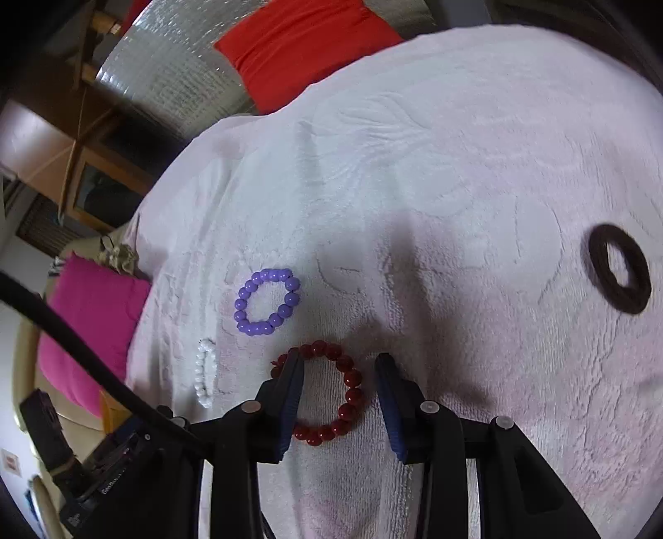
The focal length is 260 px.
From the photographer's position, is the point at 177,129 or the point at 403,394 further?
the point at 177,129

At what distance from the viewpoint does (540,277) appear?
0.091 meters

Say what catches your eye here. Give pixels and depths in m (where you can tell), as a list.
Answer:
- red beaded bracelet [348,398]
- pale pink towel [455,166]: 0.132 m

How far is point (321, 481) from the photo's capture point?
11.5 centimetres

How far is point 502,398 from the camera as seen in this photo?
86 millimetres

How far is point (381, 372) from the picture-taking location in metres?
0.105

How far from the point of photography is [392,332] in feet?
0.407

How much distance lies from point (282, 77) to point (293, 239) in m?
0.531

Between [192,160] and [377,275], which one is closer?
[377,275]

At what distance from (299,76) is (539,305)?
0.625 metres

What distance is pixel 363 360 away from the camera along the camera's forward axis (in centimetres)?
12.8

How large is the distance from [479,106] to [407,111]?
0.214ft

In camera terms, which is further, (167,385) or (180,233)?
(180,233)

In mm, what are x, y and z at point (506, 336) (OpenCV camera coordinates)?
(76, 19, 94)

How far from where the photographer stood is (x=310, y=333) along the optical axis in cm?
15.3

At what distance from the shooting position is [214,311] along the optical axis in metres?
0.227

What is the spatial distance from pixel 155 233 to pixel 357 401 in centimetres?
58.9

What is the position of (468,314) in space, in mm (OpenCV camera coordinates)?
(61, 10, 107)
